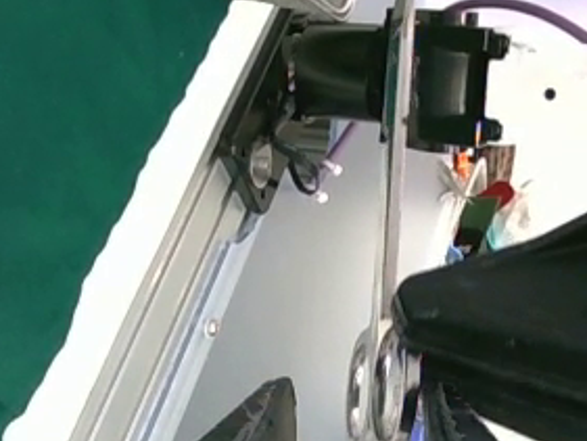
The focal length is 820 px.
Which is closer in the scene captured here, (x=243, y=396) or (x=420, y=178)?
(x=243, y=396)

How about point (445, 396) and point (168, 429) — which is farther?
point (168, 429)

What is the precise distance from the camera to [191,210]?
1.510 feet

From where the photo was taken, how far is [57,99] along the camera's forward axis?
347 mm

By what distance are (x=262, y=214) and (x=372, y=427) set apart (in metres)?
0.384

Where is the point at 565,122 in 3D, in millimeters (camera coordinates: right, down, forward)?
(152, -55, 452)

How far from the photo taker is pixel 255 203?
52.0 centimetres

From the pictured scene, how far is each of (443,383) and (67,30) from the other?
10.29 inches

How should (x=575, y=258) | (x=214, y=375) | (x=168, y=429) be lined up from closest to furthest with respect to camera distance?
1. (x=575, y=258)
2. (x=168, y=429)
3. (x=214, y=375)

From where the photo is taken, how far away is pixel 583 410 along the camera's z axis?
132 millimetres

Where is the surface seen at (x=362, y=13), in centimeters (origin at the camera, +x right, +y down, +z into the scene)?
(5.7, -16.5, 67.6)

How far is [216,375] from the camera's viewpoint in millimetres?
509

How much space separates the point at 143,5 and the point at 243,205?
0.527ft

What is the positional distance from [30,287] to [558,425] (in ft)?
0.835

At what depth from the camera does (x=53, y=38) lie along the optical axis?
1.119 ft

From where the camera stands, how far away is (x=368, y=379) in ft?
0.496

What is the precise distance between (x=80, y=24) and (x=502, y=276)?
25.7 cm

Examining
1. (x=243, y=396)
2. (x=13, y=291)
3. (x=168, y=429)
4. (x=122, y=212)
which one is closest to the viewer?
(x=13, y=291)

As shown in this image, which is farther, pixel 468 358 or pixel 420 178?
pixel 420 178

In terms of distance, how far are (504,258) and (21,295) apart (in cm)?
23.5

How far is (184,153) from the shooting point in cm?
44.6

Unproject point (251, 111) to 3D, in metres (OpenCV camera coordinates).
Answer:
(-0.023, -0.063, 0.499)

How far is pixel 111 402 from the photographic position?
0.405 meters
